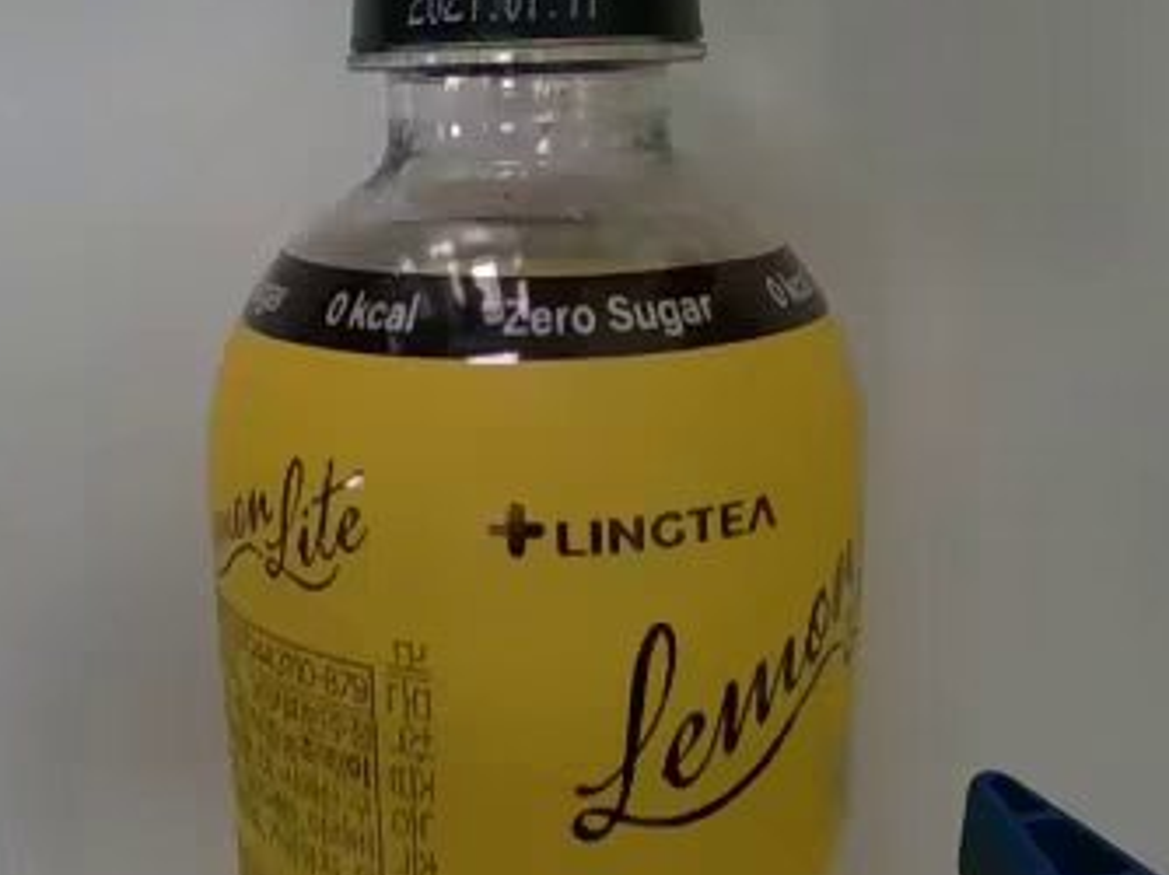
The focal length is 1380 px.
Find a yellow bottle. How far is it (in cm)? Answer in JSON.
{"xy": [544, 848], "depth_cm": 11.3}
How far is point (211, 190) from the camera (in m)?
0.163
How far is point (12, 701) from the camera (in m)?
0.181
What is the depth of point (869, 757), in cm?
18.1
